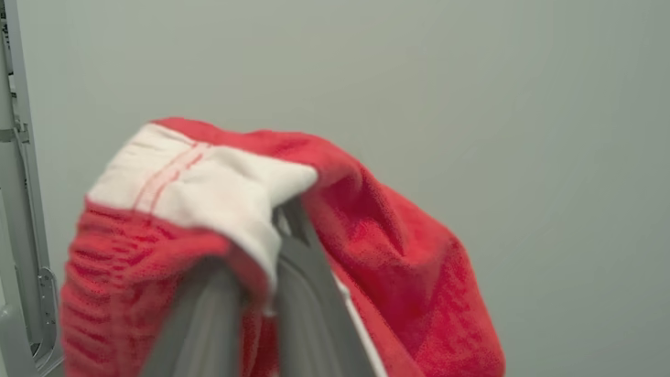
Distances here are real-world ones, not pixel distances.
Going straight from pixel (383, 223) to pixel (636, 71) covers 50.1 cm.
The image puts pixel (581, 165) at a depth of 54.8 cm.
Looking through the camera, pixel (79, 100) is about 62.2 cm away.
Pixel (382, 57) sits 53.7 cm from the camera.
